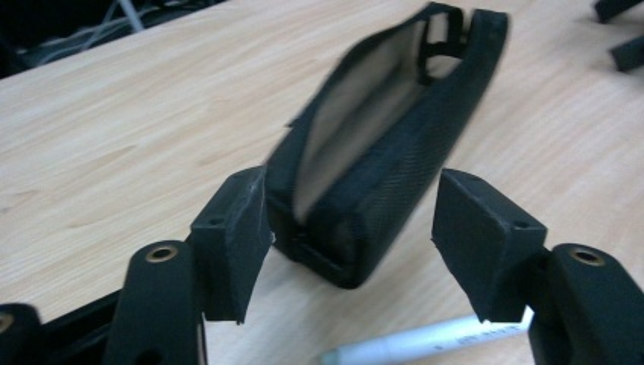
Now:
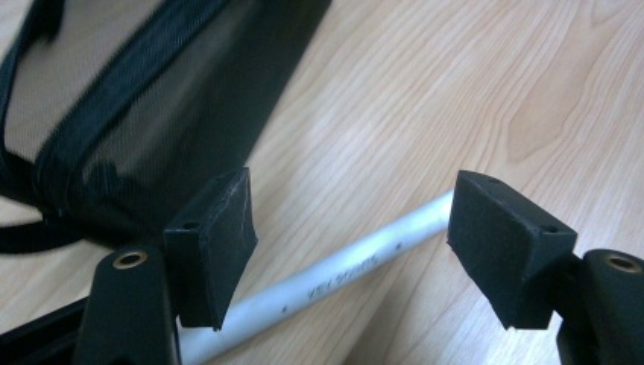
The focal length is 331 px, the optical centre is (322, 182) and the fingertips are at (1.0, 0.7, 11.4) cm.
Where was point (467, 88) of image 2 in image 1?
[605, 196]
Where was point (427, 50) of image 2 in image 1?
[569, 153]
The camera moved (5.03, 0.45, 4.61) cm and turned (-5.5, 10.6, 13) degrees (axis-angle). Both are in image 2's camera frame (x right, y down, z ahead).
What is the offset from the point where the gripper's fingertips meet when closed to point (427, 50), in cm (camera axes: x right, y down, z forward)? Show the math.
In image 1: (569, 153)
Lens distortion: small
Corrected for the turn = (569, 153) rotated by (5.5, -10.6, -13) degrees = (474, 82)
Disparity in x = 474 - 427 = 47 px
Pixels from centre = 474 - 322 = 152 px
Depth = (focal length × move right - pixels from centre × move ahead) / disparity = (331 × 5.03 - 152 × 4.61) / 47 = (1664.93 - 700.72) / 47 = 964.21 / 47 = 20.5 cm
Right of the camera = (x - centre x) × depth / focal length = (427 - 322) × 20.5 / 331 = 6.5 cm
Down from the camera = (y - centre y) × depth / focal length = (50 - 182) × 20.5 / 331 = -8.2 cm
From the fingertips = (right, down, depth) - fingertips = (6.5, -8.2, 20.5) - (1.0, 0.7, 11.4) = (5.5, -8.9, 9.1) cm
Is that point where the fingertips would close? no
